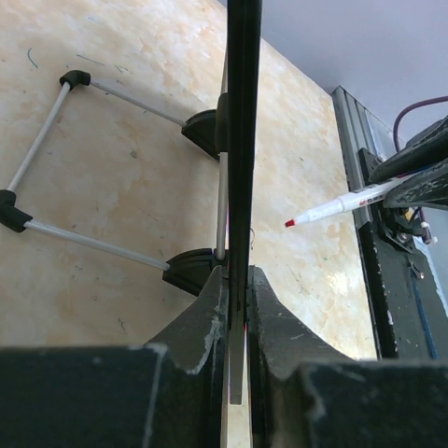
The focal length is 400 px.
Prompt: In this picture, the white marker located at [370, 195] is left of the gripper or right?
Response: The white marker located at [370, 195] lies to the gripper's right.

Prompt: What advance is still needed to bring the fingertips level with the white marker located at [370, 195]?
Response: The approach depth from the fingertips to the white marker located at [370, 195] is about 0.075m.

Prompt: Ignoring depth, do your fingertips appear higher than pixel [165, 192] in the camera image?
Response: No.

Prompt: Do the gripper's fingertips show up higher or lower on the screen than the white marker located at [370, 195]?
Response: In the image, the gripper's fingertips appear lower than the white marker located at [370, 195].

